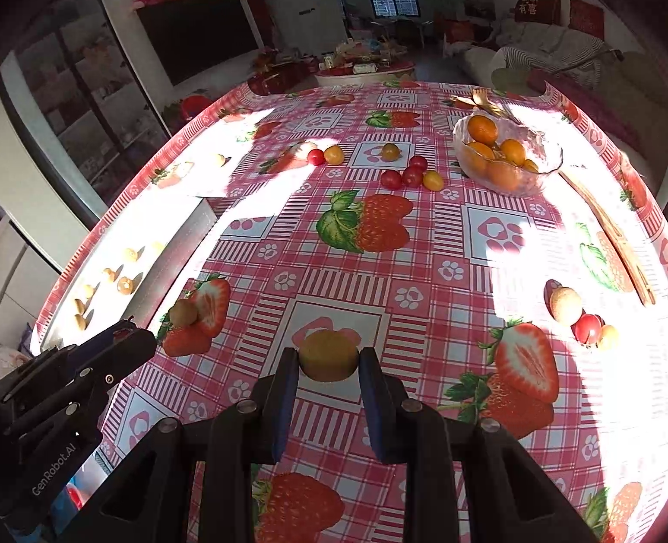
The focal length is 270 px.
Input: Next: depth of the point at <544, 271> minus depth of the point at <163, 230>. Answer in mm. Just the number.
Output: -133
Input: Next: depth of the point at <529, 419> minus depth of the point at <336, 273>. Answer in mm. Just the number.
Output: -93
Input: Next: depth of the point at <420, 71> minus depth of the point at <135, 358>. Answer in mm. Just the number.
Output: 1764
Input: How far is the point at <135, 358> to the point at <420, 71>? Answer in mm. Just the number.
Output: 2777
